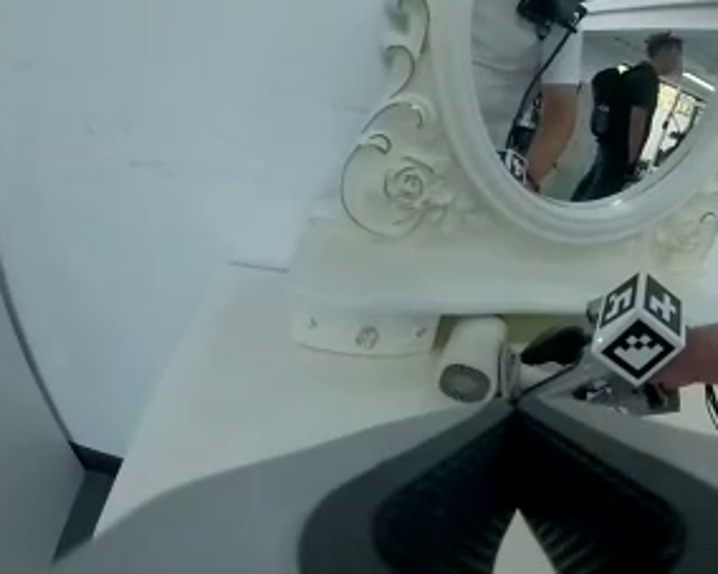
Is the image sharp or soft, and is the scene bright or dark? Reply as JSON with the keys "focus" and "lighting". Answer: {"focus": "soft", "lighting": "bright"}
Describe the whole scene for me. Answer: A white dressing table with an ornate oval mirror stands against a pale wall. A white cylindrical object with a round grille, which looks like a hair dryer, is near the base of the mirror, beside a cube with black and white markers and part of someone's arm. People are reflected in the mirror, and dark gripper jaws fill the bottom of the view.
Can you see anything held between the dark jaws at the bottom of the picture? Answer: Nothing clearly visible
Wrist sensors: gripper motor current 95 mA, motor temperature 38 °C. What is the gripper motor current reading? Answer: The gripper motor current is 95 mA.
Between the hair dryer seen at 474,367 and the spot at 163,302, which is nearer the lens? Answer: the hair dryer seen at 474,367
